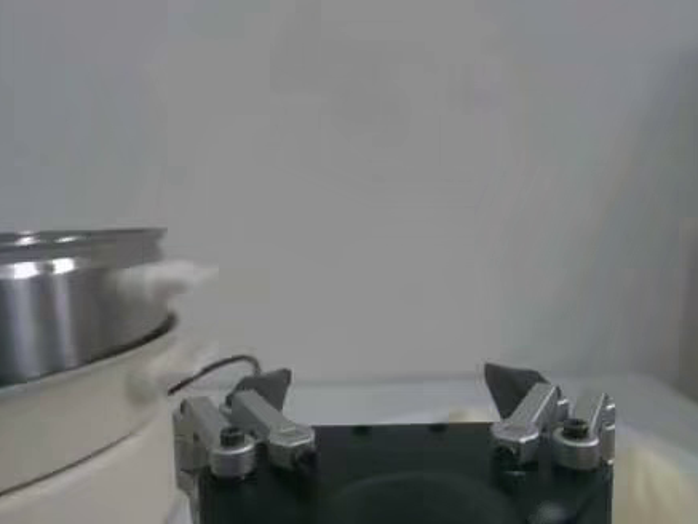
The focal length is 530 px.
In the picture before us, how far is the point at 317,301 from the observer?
2.306 ft

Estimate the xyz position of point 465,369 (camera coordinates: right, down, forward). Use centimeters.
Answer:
(16.1, 14.9, 72.0)

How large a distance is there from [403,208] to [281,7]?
0.294 m

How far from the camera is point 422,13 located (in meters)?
0.671

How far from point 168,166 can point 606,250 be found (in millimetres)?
599

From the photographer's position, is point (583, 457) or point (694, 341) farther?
point (694, 341)

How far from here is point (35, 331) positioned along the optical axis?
288 millimetres

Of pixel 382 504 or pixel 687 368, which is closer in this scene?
pixel 382 504

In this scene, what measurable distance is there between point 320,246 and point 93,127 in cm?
31.9

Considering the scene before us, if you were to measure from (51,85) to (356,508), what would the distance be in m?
0.709

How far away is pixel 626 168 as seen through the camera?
710mm

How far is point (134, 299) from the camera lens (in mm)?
343

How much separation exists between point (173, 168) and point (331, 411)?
1.185ft

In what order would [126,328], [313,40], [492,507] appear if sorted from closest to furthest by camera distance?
[492,507] → [126,328] → [313,40]

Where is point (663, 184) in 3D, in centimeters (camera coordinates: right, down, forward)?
(44.2, -10.9, 71.5)

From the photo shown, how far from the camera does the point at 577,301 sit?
0.722 m

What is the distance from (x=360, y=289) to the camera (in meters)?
0.705

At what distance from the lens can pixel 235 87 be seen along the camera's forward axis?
67.0 centimetres

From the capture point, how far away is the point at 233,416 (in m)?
0.171

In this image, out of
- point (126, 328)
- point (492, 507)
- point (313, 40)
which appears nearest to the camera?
point (492, 507)

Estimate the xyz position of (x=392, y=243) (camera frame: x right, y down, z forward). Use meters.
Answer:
(0.058, -0.024, 0.701)

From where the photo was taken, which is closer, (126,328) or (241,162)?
(126,328)

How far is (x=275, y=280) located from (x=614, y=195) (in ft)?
1.573
